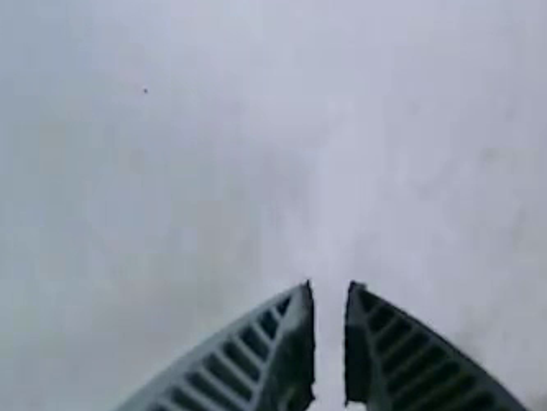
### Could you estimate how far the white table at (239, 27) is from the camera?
around 173 millimetres

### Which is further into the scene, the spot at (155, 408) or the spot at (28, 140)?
the spot at (28, 140)

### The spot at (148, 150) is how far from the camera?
around 169 millimetres

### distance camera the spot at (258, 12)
around 174 millimetres

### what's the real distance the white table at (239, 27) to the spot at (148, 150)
around 35 millimetres

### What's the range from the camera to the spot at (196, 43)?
around 173 millimetres

